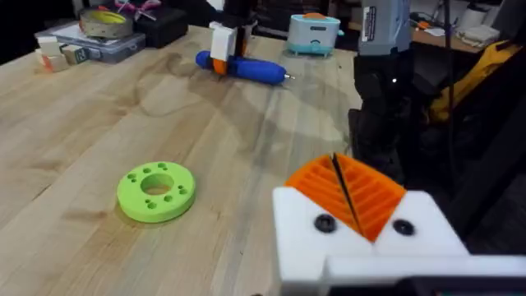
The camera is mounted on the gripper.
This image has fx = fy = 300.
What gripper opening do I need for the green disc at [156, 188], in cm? About 8.4 centimeters
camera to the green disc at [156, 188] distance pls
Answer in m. About 0.374 meters
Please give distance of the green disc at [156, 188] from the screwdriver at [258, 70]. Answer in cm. About 36.1 centimeters
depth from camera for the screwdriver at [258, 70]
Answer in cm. About 63.3 centimeters
